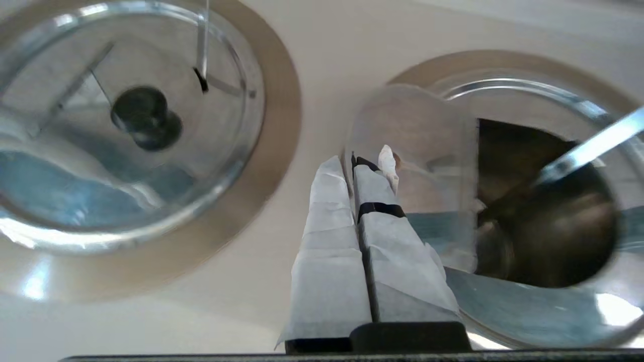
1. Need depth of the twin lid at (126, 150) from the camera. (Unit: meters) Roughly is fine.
0.26 meters
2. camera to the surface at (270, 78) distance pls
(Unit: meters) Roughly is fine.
0.30 meters
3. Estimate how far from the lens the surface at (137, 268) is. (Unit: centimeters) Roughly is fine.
23 centimeters
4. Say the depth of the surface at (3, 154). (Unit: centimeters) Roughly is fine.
26 centimeters
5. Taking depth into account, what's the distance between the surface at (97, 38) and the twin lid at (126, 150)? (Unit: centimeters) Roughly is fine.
13 centimeters
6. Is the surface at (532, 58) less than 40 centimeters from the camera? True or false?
true
